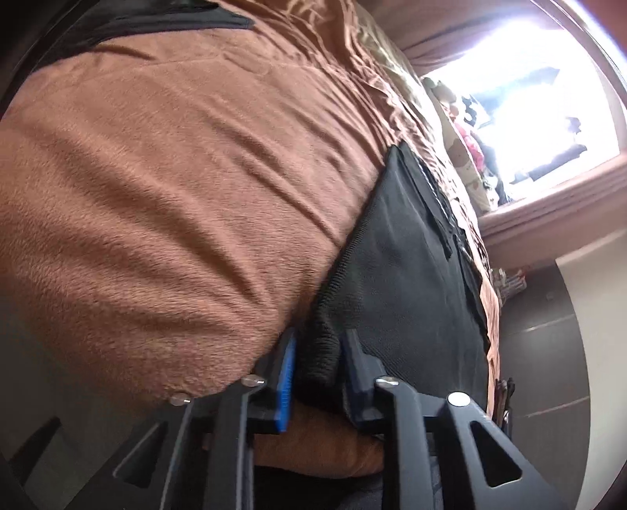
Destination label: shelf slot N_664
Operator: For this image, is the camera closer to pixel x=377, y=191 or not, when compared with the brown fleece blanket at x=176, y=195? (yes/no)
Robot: No.
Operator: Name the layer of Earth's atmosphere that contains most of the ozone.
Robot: The stratosphere
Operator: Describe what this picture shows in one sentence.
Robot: A two-fingered gripper reaches toward a dark piece of fabric lying on a surface covered in brown cloth, with a bright window-like area in the background.
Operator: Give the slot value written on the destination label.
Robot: N_664
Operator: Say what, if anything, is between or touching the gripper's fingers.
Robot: The edge of a dark piece of fabric
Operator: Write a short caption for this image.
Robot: Gripper at dark cloth on brown bedding
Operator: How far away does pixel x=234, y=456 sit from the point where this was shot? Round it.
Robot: About 0.04 m.
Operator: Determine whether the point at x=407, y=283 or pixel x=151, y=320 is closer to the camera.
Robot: Pixel x=151, y=320.
